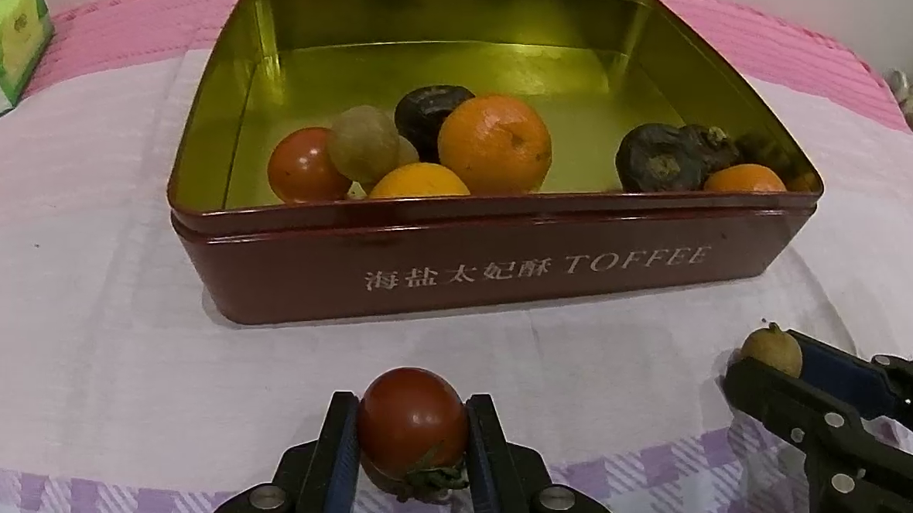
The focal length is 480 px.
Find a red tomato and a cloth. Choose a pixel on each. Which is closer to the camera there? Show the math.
Red tomato: pixel (413, 421), depth ≈ 10.4 cm
Cloth: pixel (13, 361), depth ≈ 13.4 cm
Comparison: 10.4 < 13.4
Closer: red tomato
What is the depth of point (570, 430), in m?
0.13
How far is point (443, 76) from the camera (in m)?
0.23
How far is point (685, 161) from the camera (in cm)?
16.4
